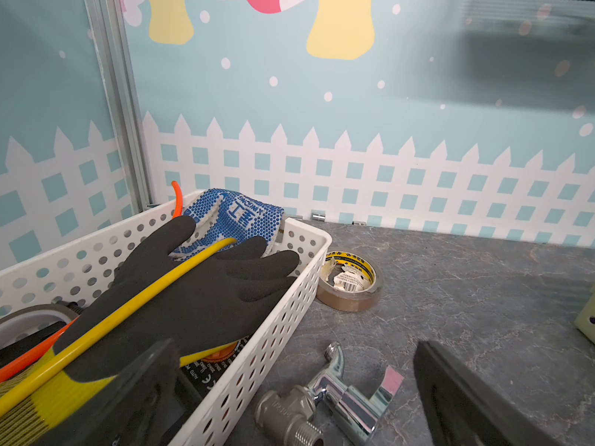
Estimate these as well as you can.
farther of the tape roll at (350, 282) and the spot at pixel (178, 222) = The tape roll at (350, 282).
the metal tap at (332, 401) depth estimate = 20.2 cm.
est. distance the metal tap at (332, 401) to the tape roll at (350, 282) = 15.0 cm.
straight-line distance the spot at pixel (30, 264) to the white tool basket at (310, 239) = 25.7 cm.
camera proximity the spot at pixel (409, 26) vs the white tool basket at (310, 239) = The white tool basket at (310, 239).
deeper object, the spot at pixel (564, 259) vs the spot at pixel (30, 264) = The spot at pixel (564, 259).
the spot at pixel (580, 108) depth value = 43.4 cm.
